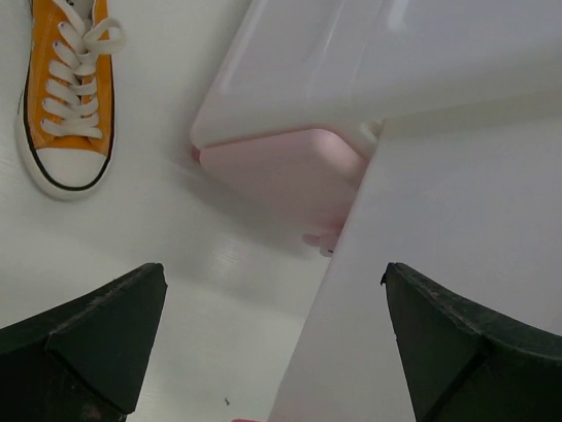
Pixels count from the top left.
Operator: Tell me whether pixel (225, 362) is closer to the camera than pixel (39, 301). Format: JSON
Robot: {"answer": false}
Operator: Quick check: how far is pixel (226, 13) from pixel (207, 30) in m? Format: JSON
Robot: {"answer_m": 0.040}
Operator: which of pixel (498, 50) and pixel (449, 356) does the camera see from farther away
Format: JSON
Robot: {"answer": "pixel (498, 50)"}
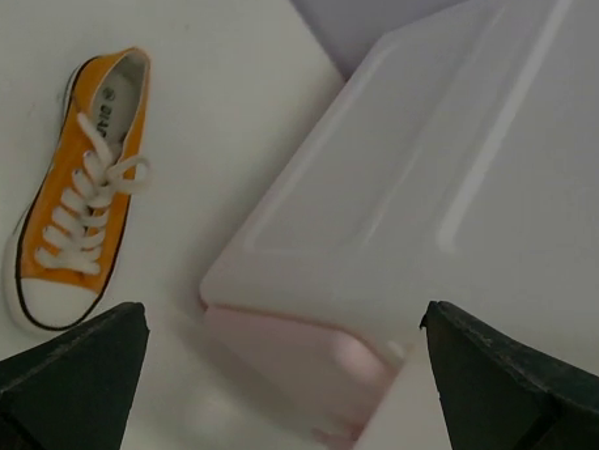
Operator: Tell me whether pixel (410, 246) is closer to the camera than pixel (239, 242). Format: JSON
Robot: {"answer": true}
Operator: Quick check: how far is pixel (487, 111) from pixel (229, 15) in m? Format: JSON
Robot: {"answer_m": 0.329}
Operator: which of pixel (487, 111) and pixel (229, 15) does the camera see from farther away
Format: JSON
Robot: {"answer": "pixel (229, 15)"}
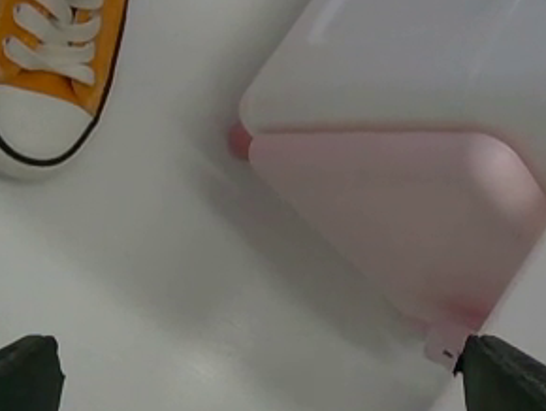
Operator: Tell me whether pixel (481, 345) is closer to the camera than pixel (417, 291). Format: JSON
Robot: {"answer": true}
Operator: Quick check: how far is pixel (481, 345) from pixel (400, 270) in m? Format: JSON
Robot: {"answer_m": 0.298}
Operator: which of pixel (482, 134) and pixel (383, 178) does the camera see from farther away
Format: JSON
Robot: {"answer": "pixel (383, 178)"}
